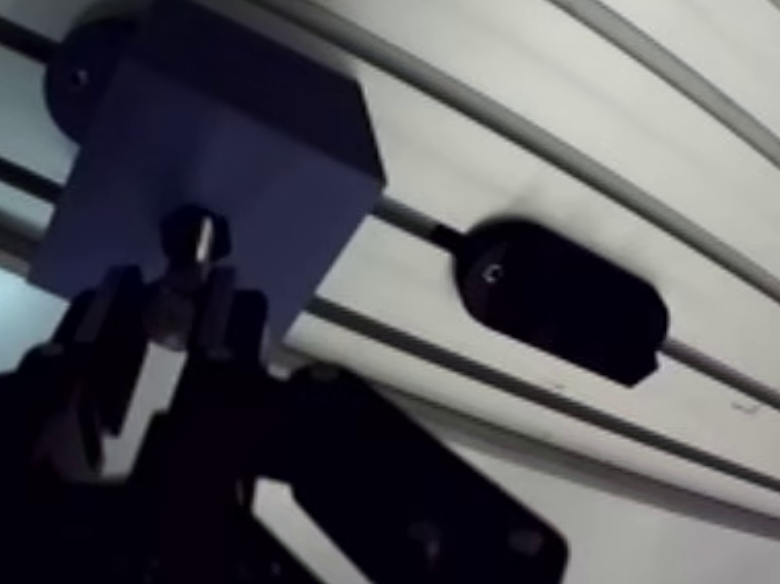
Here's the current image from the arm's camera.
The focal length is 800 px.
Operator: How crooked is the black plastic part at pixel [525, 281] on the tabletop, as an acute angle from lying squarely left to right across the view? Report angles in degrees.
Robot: 31 degrees
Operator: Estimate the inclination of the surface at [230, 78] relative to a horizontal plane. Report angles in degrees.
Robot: 90 degrees
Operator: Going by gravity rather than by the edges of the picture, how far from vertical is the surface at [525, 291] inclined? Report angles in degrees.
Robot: 81 degrees
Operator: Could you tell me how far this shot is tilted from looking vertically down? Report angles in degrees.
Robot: 37 degrees
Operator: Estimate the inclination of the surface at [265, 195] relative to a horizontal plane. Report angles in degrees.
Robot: 2 degrees
